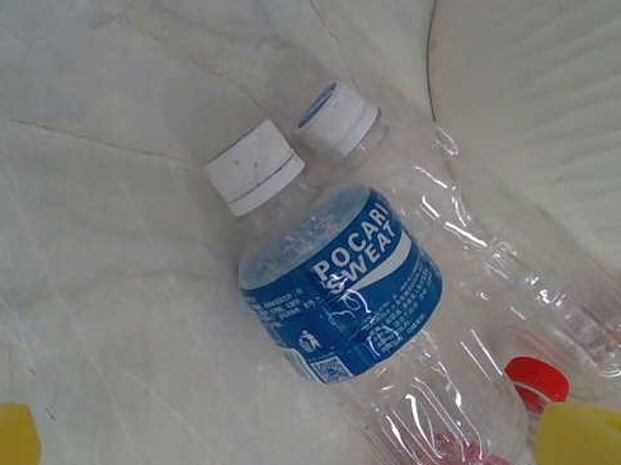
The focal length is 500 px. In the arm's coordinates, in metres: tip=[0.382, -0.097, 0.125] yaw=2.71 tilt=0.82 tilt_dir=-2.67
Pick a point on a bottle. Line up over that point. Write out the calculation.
Bottle: at (356, 304)
Spot straight below the gripper: (126, 379)
Gap right in the image ≈ 0.057 m
Gap up in the image ≈ 0.026 m
Image right, in the arm's axes = (cos(yaw), sin(yaw)) = (cos(2.71), sin(2.71)) = (-0.908, 0.418)
Image up, in the arm's axes = (-sin(yaw), cos(yaw)) = (-0.418, -0.908)
Move = gap right * image right + gap up * image up = 0.057 * (-0.908, 0.418) + 0.026 * (-0.418, -0.908) = (-0.063, 0.000) m
Target = tip + move = (0.382, -0.097) + (-0.063, 0.000) = (0.319, -0.097) m
Length of the move = sqrt((-0.063)^2 + 0.000^2) = 0.063 m
Lined up before moving (within 0.02 m)? 0.063 >= 0.02, so no
